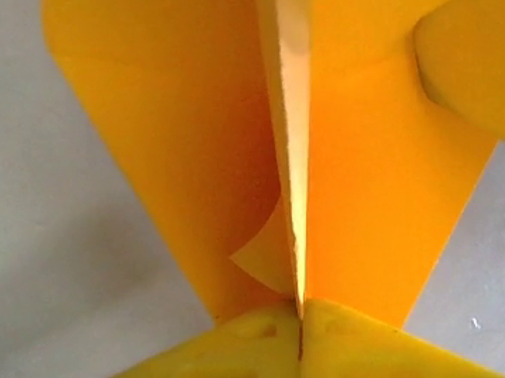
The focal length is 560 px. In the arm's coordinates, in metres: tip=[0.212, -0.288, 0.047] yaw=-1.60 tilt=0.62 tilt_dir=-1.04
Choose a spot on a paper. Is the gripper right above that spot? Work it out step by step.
Paper: at (165, 10)
Spot straight below the gripper: (236, 276)
Offset right in the image ≈ -0.011 m
Offset up in the image ≈ 0.055 m
Image right, in the arm's axes = (cos(yaw), sin(yaw)) = (cos(-1.60), sin(-1.60)) = (-0.029, -1.000)
Image up, in the arm's axes = (-sin(yaw), cos(yaw)) = (1.000, -0.029)
Move = offset right * image right + offset up * image up = -0.011 * (-0.029, -1.000) + 0.055 * (1.000, -0.029) = (0.055, 0.009) m
Goal = tip + move = (0.212, -0.288) + (0.055, 0.009) = (0.267, -0.279) m
Distance to move = sqrt(0.055^2 + 0.009^2) = 0.056 m
Lined up (within 0.02 m)? 0.056 >= 0.02, so no
